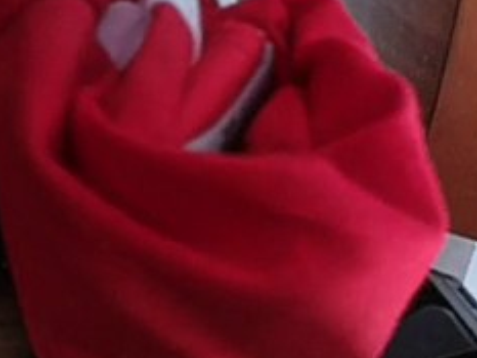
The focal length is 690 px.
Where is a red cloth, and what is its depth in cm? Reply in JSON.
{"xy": [215, 297], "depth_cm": 7.7}
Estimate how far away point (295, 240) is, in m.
0.076
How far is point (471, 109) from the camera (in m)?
0.338
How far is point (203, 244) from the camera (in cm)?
7.8
